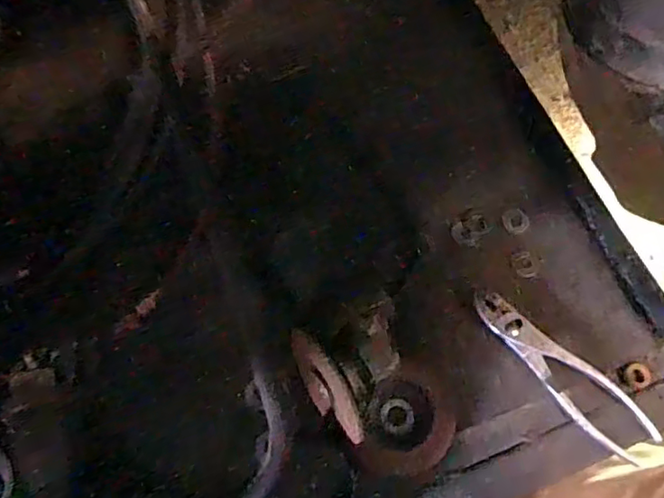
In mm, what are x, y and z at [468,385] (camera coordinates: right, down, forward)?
(116, 116, 507)

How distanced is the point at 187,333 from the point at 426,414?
9.37 inches

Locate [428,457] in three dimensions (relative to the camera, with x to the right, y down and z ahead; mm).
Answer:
(77, 167, 478)

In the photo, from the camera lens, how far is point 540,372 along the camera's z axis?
1.639 ft

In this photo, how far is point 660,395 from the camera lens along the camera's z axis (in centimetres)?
50.1

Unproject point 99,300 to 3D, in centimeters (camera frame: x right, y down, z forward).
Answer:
(-19.5, 4.4, 52.1)

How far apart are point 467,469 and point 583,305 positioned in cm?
18.5

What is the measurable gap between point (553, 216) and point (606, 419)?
0.623ft

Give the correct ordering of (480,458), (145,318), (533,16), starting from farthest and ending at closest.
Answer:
(533,16), (145,318), (480,458)

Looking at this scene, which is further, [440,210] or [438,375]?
[440,210]

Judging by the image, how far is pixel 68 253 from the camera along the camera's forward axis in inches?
19.54

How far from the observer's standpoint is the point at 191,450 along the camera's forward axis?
57.3cm

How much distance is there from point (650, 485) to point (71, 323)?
0.564 metres

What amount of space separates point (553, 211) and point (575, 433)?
0.203 meters

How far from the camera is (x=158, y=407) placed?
1.810ft

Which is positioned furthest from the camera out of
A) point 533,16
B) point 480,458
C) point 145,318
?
point 533,16

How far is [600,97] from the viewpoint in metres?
0.692

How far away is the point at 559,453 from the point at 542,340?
93 mm

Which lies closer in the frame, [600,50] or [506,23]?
[600,50]

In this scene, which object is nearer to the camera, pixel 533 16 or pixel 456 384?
pixel 456 384

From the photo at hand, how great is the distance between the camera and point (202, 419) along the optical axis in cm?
58.4

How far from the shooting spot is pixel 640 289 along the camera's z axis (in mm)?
537

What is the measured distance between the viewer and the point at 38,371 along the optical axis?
0.461 meters
